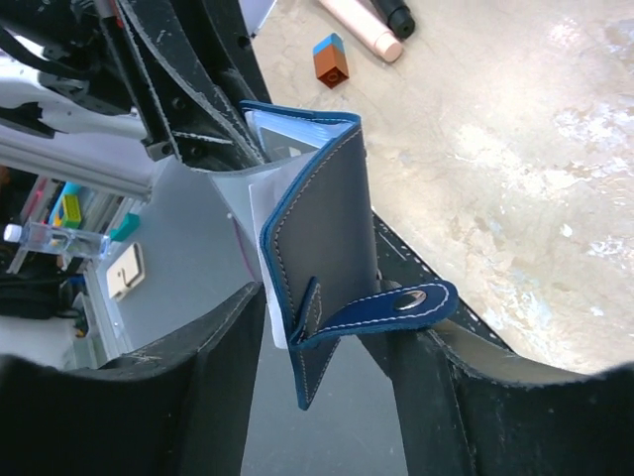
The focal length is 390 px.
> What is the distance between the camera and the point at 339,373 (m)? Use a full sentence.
The range from the camera to the point at 339,373 is 0.443 m.
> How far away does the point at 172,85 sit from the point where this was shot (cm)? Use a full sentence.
The point at 172,85 is at a depth of 21.2 cm.
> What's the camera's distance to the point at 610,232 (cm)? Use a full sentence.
In this image, the depth of the point at 610,232 is roughly 31.5 cm.
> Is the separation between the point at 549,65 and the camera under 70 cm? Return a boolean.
true
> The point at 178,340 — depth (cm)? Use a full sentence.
The point at 178,340 has a depth from the camera of 8.8 cm.
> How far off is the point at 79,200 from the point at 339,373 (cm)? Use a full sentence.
Measured point to point, the point at 339,373 and the point at 79,200 are 99.7 cm apart.
